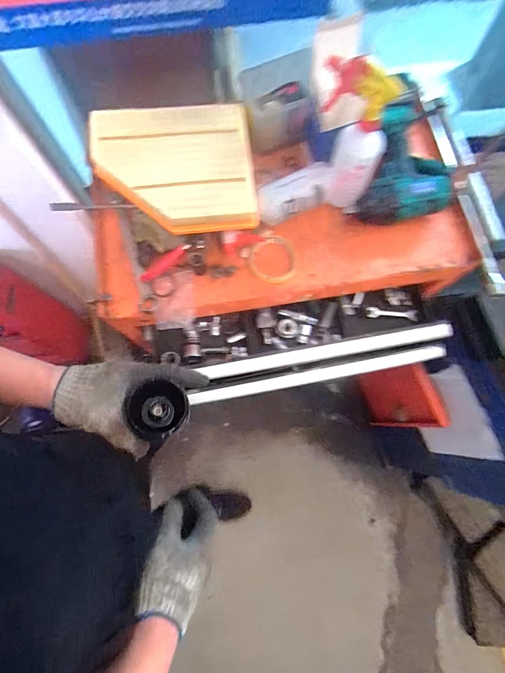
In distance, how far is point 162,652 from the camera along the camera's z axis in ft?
1.185

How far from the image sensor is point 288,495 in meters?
1.498

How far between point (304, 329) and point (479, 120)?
2.368 feet

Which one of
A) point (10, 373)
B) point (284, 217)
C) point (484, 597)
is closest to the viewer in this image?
point (10, 373)

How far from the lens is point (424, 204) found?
553 mm

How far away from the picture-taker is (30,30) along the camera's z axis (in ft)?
1.789

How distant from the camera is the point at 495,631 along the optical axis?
1.209 m

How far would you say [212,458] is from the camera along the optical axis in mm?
1505

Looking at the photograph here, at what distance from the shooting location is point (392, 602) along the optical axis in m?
1.312

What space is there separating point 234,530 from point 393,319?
4.317 feet

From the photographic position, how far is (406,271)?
1.952ft

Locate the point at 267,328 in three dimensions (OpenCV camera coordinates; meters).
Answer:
(0.033, -0.017, 0.694)

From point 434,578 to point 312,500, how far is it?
1.822ft

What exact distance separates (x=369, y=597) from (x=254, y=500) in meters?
0.595

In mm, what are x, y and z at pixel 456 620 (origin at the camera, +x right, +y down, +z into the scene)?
(804, 1117, 1282)

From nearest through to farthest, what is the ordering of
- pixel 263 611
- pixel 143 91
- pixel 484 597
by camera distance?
1. pixel 143 91
2. pixel 484 597
3. pixel 263 611

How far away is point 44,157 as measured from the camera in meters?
0.805

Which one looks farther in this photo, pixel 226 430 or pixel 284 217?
pixel 226 430

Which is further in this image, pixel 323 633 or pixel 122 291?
pixel 323 633

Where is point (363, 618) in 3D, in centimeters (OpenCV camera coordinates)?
(45.3, 115.7, 133.5)

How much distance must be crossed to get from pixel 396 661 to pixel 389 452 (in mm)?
854

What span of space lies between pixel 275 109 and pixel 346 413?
1169 mm

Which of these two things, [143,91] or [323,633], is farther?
[323,633]
